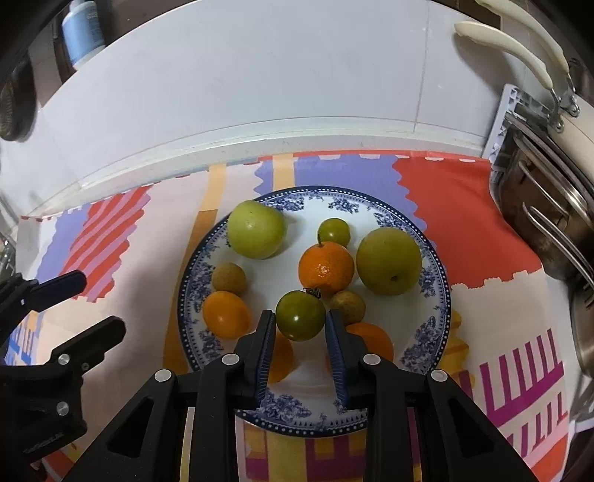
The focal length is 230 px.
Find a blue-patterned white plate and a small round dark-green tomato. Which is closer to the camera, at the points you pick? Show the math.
Blue-patterned white plate: pixel (430, 296), depth ≈ 15.6 cm
Small round dark-green tomato: pixel (300, 315), depth ≈ 11.4 cm
Depths: 11.4 < 15.6
Answer: small round dark-green tomato
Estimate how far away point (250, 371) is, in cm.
7.4
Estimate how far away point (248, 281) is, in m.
0.185
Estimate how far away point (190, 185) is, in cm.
27.0
